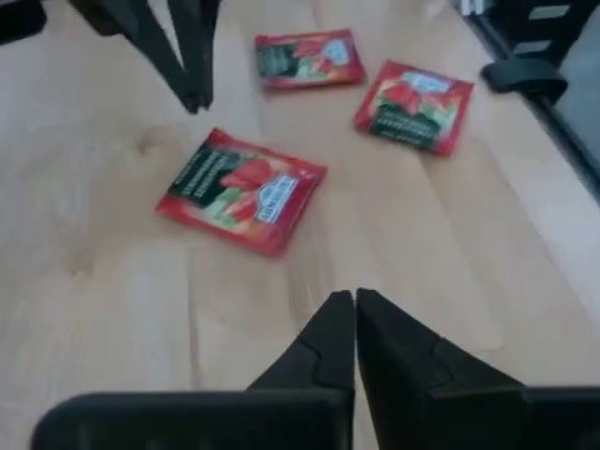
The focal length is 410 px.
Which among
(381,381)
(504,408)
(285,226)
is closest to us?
(504,408)

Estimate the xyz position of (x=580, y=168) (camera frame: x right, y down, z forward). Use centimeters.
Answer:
(17.1, -3.5, 24.0)

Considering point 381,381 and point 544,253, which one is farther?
point 544,253

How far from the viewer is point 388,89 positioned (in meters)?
0.274

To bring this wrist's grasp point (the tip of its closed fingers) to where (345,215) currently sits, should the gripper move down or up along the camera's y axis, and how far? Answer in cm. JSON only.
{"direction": "up", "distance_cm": 2.5}

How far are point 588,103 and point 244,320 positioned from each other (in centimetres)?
174.0

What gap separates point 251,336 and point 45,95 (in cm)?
23.0

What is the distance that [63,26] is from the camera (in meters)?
0.331

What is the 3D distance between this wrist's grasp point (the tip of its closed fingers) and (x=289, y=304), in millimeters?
88

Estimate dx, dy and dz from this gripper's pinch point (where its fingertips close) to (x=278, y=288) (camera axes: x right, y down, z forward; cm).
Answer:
(-2.4, 1.1, 8.9)

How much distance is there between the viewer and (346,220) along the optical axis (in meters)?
0.221

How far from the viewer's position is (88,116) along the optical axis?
27.0 cm

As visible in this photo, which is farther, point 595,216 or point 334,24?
point 334,24

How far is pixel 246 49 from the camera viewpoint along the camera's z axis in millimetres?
311

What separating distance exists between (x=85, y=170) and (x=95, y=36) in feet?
0.474

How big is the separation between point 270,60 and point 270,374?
27.4 cm

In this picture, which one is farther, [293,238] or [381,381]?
[293,238]

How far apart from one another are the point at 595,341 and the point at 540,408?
19.0 cm

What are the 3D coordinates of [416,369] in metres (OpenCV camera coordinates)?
(0.018, 0.023, 0.063)

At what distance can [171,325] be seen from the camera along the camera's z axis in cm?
18.8

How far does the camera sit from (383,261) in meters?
0.206

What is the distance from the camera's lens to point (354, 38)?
0.319 metres

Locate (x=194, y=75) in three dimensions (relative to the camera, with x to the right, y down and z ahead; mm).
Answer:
(-45, -63, 173)

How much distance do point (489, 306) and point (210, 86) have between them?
166mm

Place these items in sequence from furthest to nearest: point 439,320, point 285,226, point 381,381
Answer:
point 285,226 → point 439,320 → point 381,381

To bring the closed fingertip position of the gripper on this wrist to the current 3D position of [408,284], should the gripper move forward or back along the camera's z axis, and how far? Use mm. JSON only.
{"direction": "forward", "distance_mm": 90}

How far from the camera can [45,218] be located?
224 millimetres
